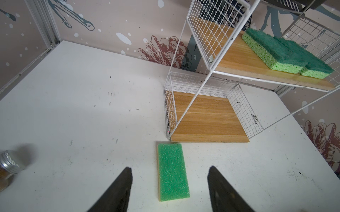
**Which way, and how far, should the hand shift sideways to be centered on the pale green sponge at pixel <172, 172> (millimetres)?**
Maybe 11 mm right.

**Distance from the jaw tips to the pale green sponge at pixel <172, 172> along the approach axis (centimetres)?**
The pale green sponge at pixel <172, 172>: 12.6 cm.

